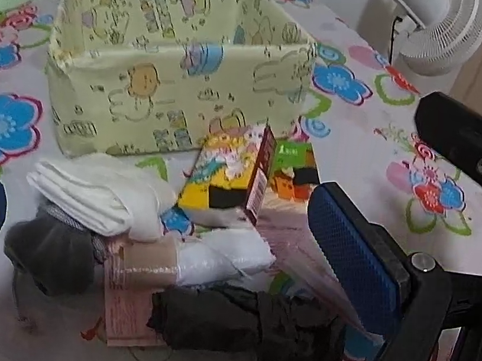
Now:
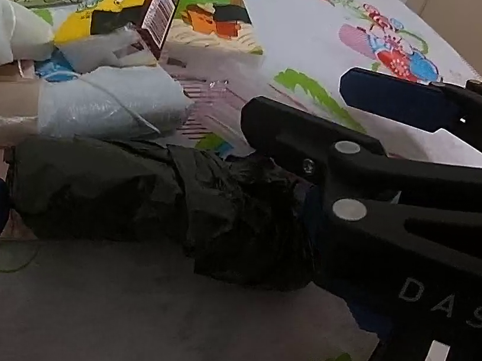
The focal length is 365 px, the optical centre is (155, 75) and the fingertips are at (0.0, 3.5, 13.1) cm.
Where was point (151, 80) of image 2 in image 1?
[249, 243]
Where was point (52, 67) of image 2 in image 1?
[172, 215]
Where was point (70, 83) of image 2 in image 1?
[196, 247]
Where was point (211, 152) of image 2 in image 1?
[281, 295]
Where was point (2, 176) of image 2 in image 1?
[149, 309]
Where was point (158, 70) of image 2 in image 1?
[253, 233]
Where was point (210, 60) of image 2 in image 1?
[288, 217]
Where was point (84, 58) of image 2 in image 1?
[199, 215]
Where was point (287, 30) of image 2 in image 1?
[345, 172]
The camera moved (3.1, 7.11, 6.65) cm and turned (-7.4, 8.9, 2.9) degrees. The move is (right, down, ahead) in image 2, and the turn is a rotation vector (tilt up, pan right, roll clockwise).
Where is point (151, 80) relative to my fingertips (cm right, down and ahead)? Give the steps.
Match in image 1: (249, 243)
Lens distortion: too large to triangulate
Depth ≈ 15.2 cm
Right of the camera = (x - centre x) × depth / focal length = (151 - 155) × 15.2 / 365 = -0.2 cm
Down from the camera = (y - centre y) × depth / focal length = (80 - 75) × 15.2 / 365 = 0.2 cm
Offset = (right, down, depth) - fingertips = (-0.2, 0.2, 15.2) - (0.0, 3.5, 13.1) = (-0.2, -3.3, 2.1) cm
Between the fingers? no
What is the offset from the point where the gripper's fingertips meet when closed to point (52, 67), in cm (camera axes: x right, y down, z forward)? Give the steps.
Match in image 1: (172, 215)
Lens distortion: too large to triangulate
Depth ≈ 18.5 cm
Right of the camera ≈ -5.4 cm
Down from the camera ≈ -0.4 cm
Offset = (right, down, depth) - fingertips = (-5.4, -0.4, 18.5) - (0.0, 3.5, 13.1) = (-5.4, -3.9, 5.4) cm
Between the fingers? no
